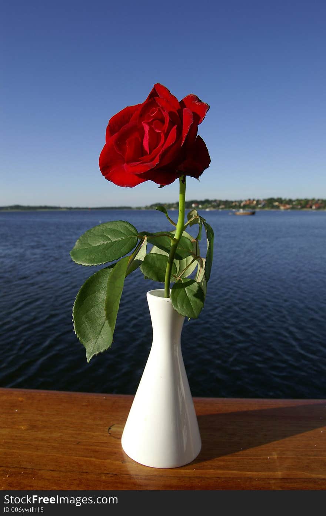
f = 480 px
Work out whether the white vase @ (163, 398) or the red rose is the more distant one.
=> the white vase
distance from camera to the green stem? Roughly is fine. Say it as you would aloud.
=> eighteen inches
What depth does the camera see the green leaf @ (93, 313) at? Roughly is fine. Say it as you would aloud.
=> seventeen inches
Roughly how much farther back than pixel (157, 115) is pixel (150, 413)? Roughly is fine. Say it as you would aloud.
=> three inches
